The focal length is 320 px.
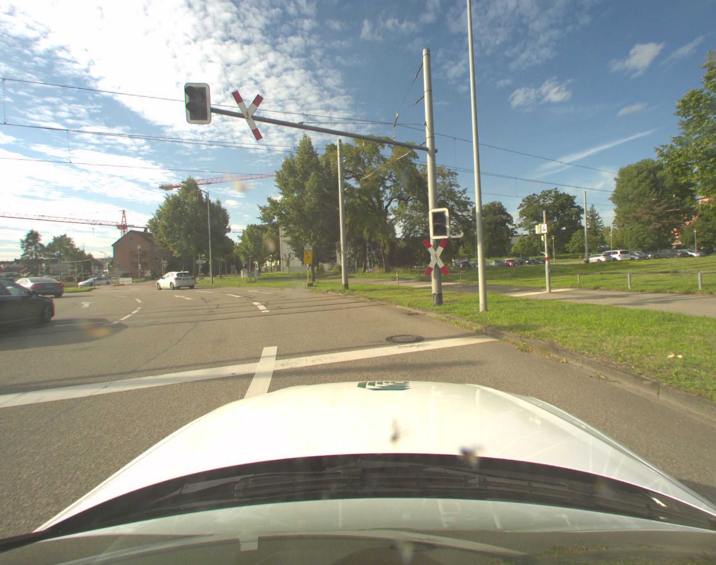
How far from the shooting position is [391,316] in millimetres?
9207

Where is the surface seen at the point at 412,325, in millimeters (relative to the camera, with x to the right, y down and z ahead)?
(1320, 1015, 7568)

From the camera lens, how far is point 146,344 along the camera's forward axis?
7.01 meters

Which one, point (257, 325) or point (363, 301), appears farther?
point (363, 301)

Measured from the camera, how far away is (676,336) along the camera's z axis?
201 inches

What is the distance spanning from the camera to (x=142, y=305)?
598 inches

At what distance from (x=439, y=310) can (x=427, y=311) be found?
459 millimetres

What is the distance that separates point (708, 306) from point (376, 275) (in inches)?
942

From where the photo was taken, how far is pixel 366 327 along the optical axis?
25.2ft

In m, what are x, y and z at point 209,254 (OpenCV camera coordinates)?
(-18.18, -3.53, 40.14)

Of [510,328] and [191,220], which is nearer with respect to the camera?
[510,328]

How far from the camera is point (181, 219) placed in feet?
114

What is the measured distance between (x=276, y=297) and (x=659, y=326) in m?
14.5

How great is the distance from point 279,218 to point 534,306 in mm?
17924

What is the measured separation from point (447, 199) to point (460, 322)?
33001 mm

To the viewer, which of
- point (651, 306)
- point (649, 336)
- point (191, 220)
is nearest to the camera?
point (649, 336)

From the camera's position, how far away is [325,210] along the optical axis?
22604 mm

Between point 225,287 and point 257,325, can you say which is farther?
point 225,287

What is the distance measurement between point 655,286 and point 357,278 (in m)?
22.6

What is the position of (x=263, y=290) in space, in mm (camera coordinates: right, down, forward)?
(-6758, 488, 23372)

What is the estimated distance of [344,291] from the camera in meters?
17.1

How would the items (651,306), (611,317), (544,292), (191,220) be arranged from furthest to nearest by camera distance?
1. (191,220)
2. (544,292)
3. (651,306)
4. (611,317)

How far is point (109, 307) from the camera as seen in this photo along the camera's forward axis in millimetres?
14838
